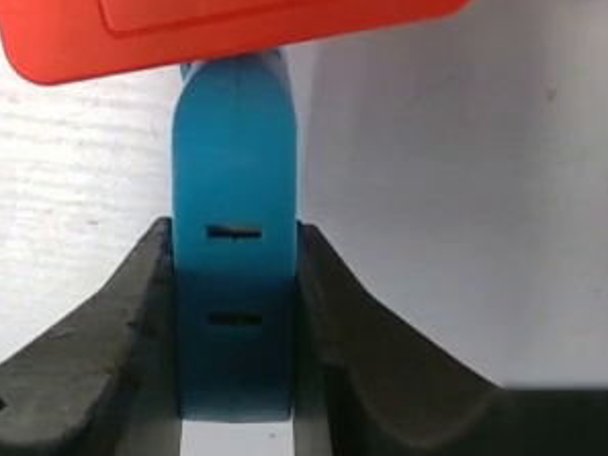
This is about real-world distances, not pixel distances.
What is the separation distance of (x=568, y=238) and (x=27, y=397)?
0.483 ft

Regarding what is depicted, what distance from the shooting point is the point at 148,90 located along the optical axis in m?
0.197

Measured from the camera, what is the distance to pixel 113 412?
8.1 cm

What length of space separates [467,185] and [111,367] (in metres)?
0.125

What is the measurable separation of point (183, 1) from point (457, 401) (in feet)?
0.182

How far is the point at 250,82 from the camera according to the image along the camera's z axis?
12.0 centimetres

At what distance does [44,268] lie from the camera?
0.688 ft

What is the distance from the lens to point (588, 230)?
0.652 ft

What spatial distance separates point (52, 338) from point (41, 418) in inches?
0.95

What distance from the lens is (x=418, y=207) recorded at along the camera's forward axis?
200mm

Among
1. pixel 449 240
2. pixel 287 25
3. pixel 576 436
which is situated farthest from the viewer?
pixel 449 240

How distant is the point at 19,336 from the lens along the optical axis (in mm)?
214

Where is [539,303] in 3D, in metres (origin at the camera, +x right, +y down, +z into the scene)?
(0.052, 0.016, 0.204)

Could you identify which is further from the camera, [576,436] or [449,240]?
[449,240]

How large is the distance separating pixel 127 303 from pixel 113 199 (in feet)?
0.334

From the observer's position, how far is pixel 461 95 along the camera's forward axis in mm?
193

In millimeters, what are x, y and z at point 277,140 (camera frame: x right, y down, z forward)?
(-4, -12, 120)

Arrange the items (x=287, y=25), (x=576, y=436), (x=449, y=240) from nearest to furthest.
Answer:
(x=576, y=436) → (x=287, y=25) → (x=449, y=240)

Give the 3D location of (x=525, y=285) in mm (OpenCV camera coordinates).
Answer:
(49, 12, 203)

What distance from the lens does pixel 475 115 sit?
0.194 meters

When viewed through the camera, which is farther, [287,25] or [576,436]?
[287,25]
